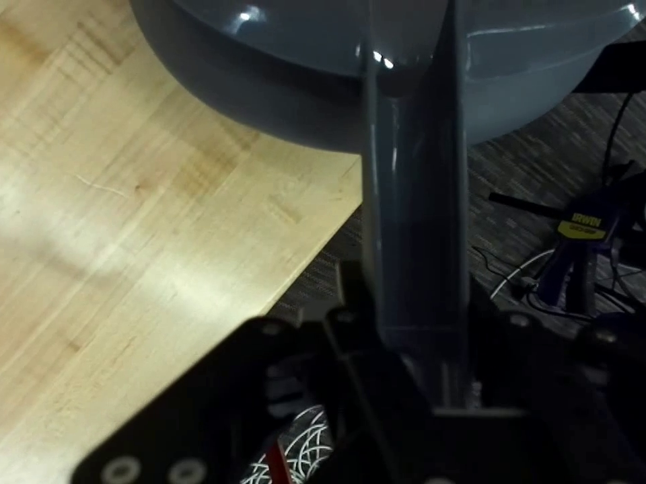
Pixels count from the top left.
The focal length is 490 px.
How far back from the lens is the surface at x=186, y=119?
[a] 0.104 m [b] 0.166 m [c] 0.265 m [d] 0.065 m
[c]
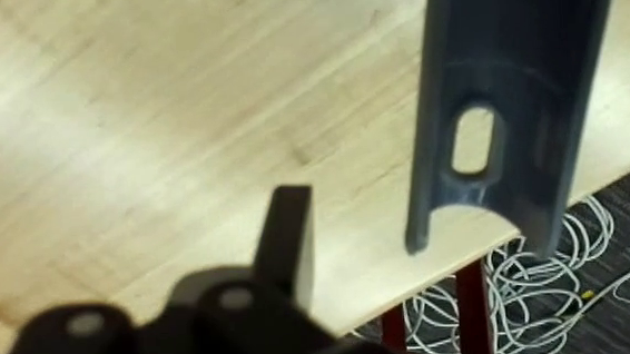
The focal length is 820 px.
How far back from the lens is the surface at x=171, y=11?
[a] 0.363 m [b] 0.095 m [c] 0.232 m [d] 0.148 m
[c]
